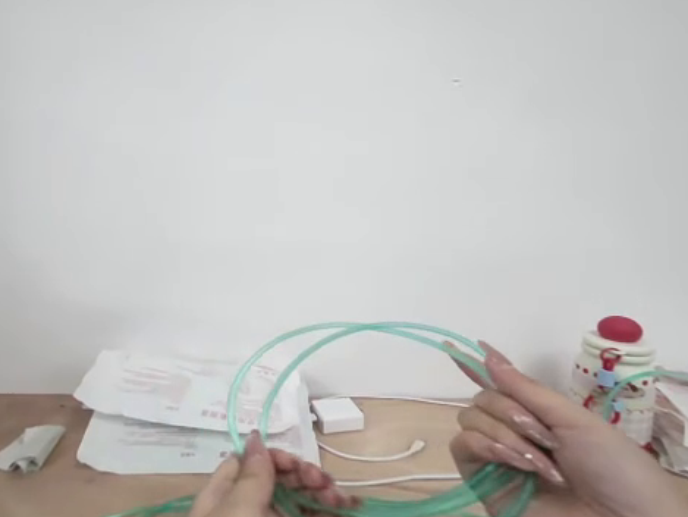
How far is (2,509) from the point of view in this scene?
404 mm

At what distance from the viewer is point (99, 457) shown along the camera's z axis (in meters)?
0.47

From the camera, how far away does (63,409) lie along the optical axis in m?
0.57

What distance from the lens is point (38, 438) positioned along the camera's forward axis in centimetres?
48.4

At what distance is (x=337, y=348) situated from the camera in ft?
2.34

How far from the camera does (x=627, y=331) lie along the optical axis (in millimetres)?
592

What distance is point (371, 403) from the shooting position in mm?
622

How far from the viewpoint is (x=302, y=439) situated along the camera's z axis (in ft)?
1.76

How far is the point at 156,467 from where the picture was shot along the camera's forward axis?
482 millimetres
